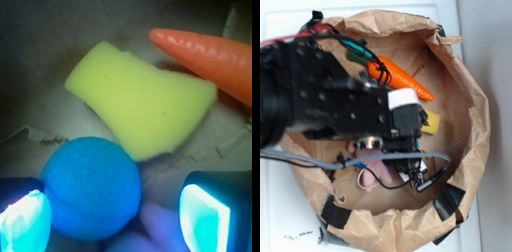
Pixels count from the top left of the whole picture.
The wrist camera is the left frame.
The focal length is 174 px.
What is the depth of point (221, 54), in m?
0.069
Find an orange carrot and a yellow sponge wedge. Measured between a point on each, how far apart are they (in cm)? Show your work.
Orange carrot: at (225, 63), depth ~ 6.9 cm
Yellow sponge wedge: at (141, 108), depth ~ 7.1 cm
Offset in the image plane ~ 4.1 cm
Depth offset = 7.1 - 6.9 = 0.2 cm
Straight-line distance = sqrt(offset in the image plane**2 + depth offset**2) = sqrt(4.1**2 + 0.2**2) = 4.1 cm
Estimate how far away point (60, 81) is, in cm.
10.0
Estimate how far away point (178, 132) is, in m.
0.069
